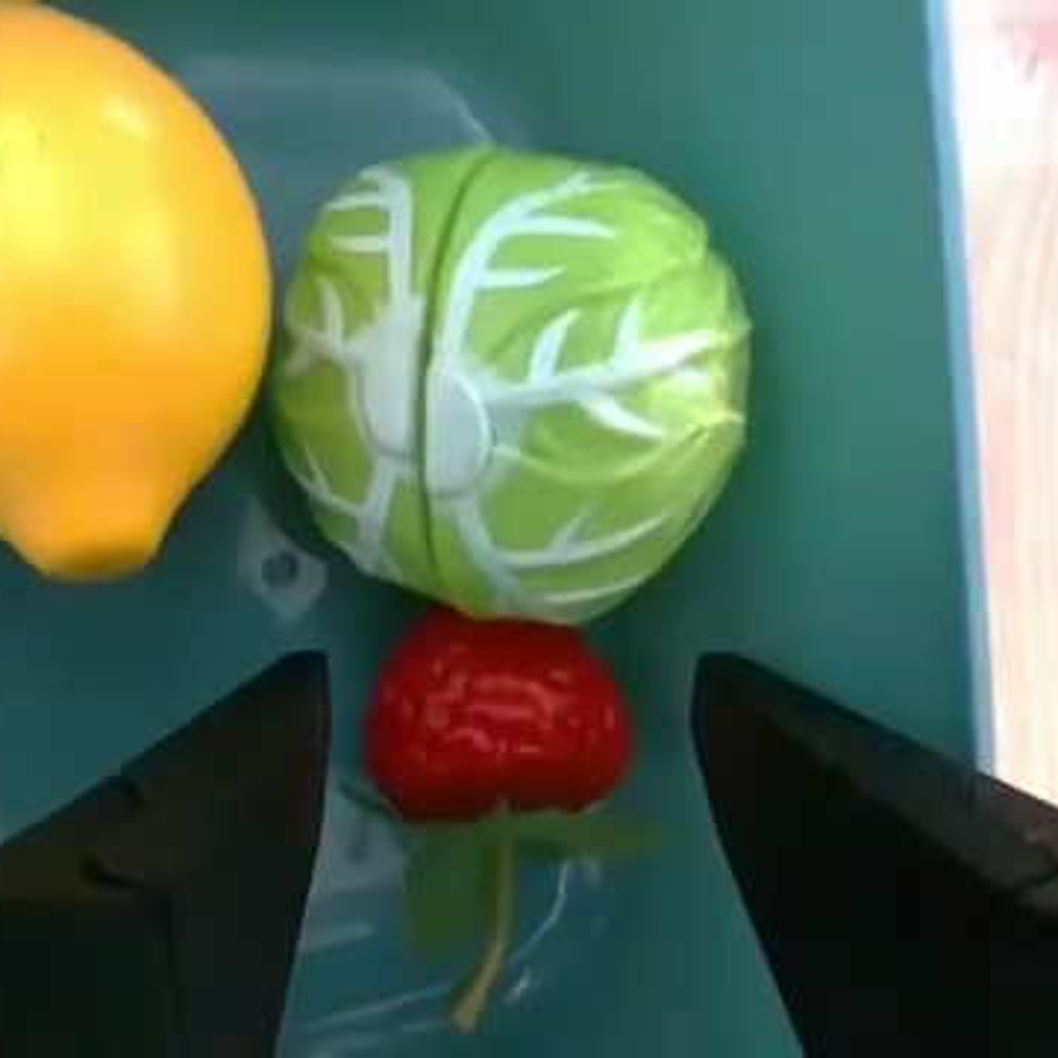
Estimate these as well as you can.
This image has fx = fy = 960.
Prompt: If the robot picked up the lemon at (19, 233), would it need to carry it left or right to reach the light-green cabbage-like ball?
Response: Right

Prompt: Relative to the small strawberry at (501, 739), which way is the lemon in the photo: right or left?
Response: Left

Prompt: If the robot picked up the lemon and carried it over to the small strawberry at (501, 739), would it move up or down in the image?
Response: Down

